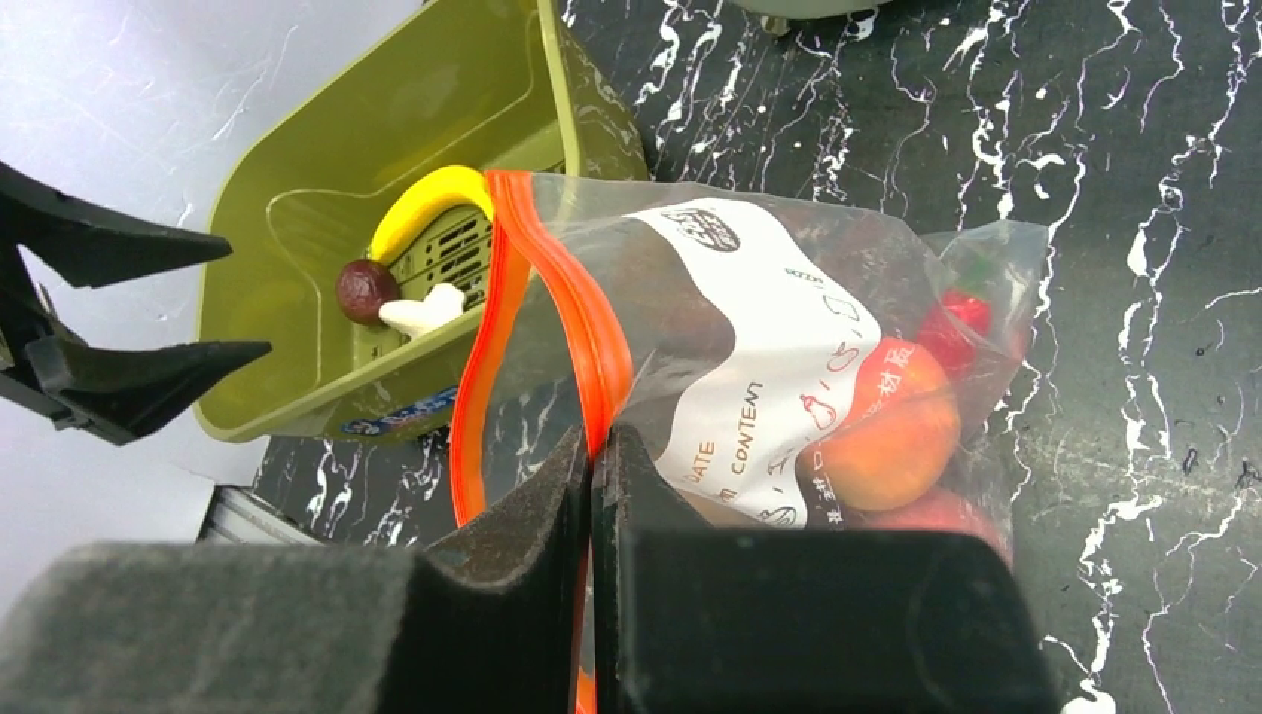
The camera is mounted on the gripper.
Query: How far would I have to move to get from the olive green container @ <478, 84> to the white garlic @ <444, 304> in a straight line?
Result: Approximately 0.187m.
